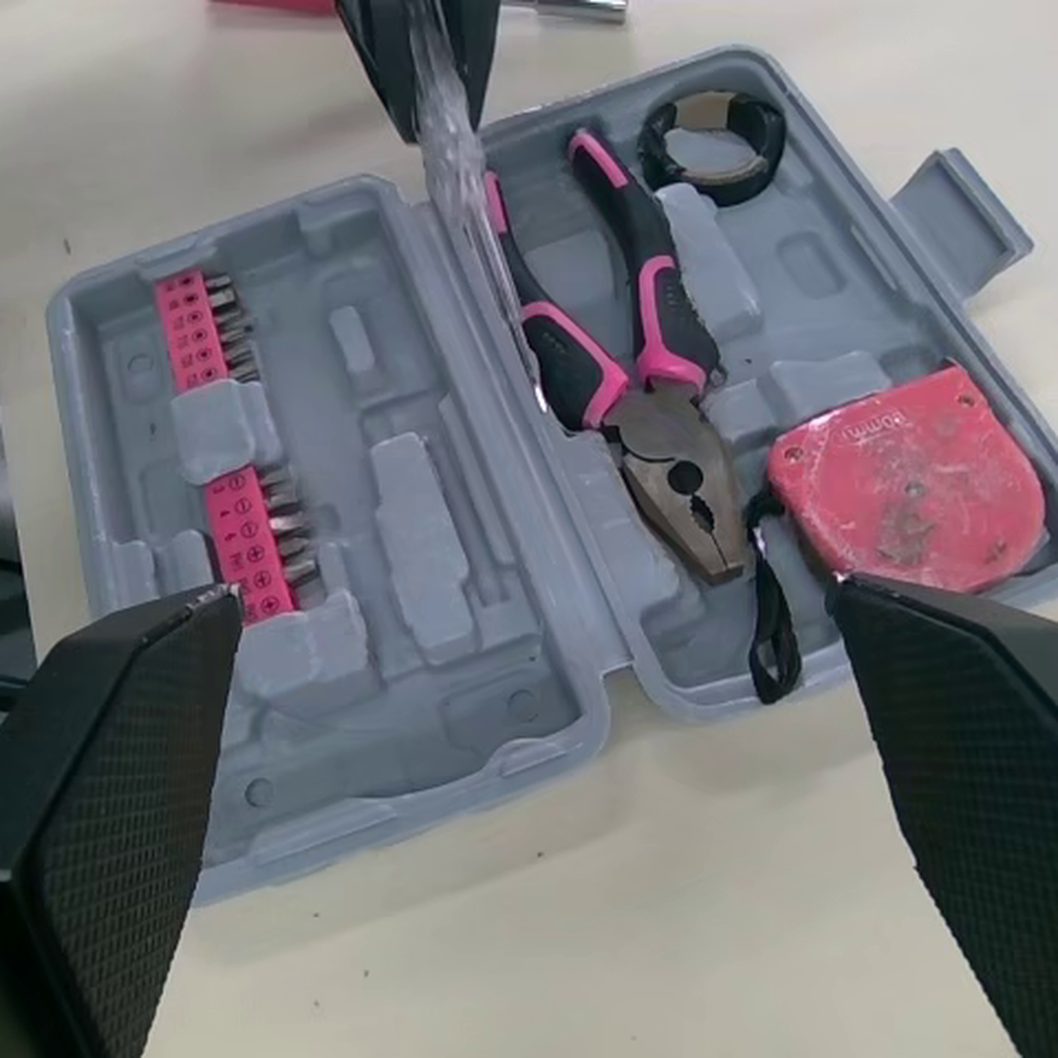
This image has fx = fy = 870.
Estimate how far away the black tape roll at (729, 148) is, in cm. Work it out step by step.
Real size ≈ 4.4 cm
Opposite edges: (644, 127), (779, 161)
Size in the image = √((779 - 644)² + (161 - 127)²) = 139 px
Depth = focal length × real size / size in the image = 870 × 4.4 / 139 = 27.5 cm
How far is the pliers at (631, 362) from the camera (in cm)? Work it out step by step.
Real size ≈ 4.8 cm
Opposite edges: (545, 397), (706, 332)
Size in the image = √((706 - 545)² + (397 - 332)²) = 174 px
Depth = focal length × real size / size in the image = 870 × 4.8 / 174 = 24.0 cm
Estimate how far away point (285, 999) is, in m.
0.205
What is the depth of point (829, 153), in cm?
26.4
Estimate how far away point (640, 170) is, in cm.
28.5
